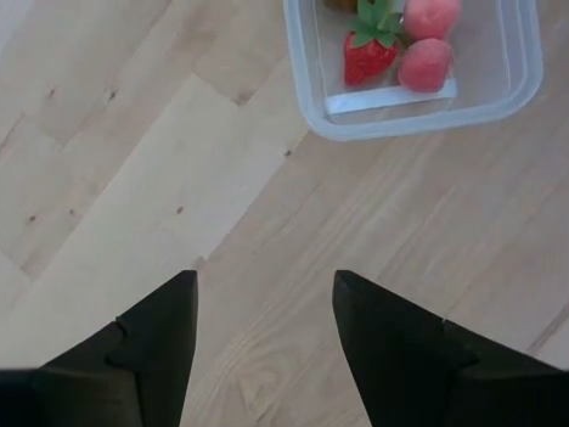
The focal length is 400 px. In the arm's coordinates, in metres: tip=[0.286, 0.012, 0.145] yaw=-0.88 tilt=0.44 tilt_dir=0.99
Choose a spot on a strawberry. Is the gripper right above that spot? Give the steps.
Strawberry: at (371, 44)
Going straight down, the gripper lands at: (282, 268)
Error right in the picture ≈ 0.056 m
Error up in the picture ≈ 0.133 m
Picture right, in the arm's axes = (cos(yaw), sin(yaw)) = (cos(-0.88), sin(-0.88)) = (0.637, -0.771)
Picture up, in the arm's axes = (-sin(yaw), cos(yaw)) = (0.771, 0.637)
Move = error right · picture right + error up · picture up = 0.056 · (0.637, -0.771) + 0.133 · (0.771, 0.637) = (0.138, 0.042) m
New position = tip + move = (0.286, 0.012) + (0.138, 0.042) = (0.424, 0.054) m
Distance to move = √(0.138² + 0.042²) = 0.144 m
Lined up (within 0.02 m)? 0.144 ≥ 0.02, so no
